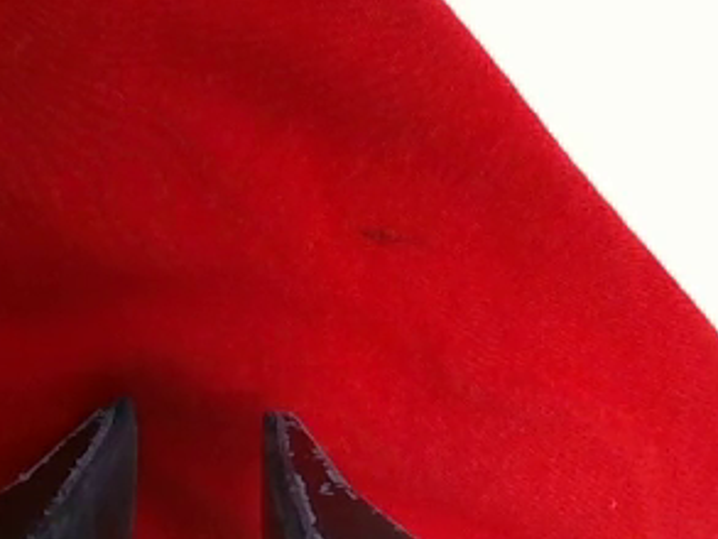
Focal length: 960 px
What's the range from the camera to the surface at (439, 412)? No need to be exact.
The camera is 0.18 m from the surface at (439, 412).
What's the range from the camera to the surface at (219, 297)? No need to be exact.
The camera is 0.15 m from the surface at (219, 297).
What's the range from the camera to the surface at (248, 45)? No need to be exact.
The camera is 0.15 m from the surface at (248, 45).
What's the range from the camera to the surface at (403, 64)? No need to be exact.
The camera is 0.16 m from the surface at (403, 64).
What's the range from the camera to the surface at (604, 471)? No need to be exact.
The camera is 0.21 m from the surface at (604, 471).
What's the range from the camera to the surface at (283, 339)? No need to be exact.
The camera is 0.16 m from the surface at (283, 339).
